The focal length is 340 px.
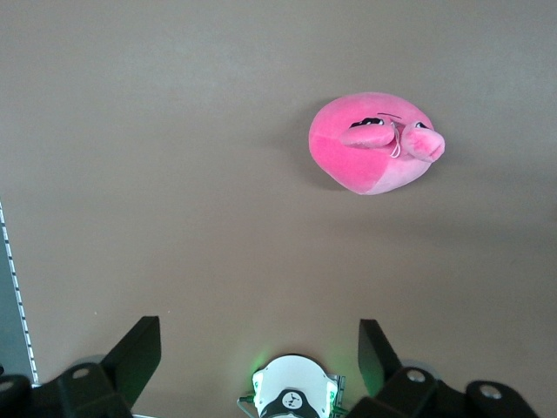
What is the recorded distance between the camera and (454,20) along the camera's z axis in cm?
49.4

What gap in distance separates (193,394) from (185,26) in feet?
2.481

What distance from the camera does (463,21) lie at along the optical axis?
0.493 meters

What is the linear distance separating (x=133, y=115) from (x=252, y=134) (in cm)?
21.9

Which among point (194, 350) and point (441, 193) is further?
point (194, 350)

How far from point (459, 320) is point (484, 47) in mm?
470

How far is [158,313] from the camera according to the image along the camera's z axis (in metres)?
0.716

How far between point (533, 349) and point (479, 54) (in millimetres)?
539

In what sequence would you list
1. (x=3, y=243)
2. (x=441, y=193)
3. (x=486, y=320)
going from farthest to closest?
(x=3, y=243) → (x=486, y=320) → (x=441, y=193)

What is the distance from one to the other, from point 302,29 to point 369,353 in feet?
1.709

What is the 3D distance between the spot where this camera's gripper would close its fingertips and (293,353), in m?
0.586

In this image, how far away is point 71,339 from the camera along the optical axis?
77.2 cm

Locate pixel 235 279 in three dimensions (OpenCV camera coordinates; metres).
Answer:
(-0.090, 0.133, 0.669)

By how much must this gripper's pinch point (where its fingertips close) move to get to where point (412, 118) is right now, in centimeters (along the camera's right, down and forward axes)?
(18.4, -18.6, 28.0)

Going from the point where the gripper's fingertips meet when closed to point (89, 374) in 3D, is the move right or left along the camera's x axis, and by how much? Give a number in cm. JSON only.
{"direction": "left", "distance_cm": 5.1}

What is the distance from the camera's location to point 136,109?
596 millimetres

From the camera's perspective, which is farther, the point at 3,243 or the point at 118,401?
the point at 3,243

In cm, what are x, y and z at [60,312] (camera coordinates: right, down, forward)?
(-49.7, 22.4, 75.3)

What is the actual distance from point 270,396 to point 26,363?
60.8cm

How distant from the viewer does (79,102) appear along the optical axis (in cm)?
60.6

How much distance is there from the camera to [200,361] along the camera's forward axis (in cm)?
73.9

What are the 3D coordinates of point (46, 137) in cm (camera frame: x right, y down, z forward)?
(-44.5, -14.3, 63.5)

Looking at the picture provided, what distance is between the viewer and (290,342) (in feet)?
2.277

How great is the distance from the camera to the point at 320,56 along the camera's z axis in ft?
1.746

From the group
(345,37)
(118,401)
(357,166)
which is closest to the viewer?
(118,401)

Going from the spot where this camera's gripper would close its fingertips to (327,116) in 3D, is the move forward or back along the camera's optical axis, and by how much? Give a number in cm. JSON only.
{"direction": "forward", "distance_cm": 30.5}

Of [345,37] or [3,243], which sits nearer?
[345,37]
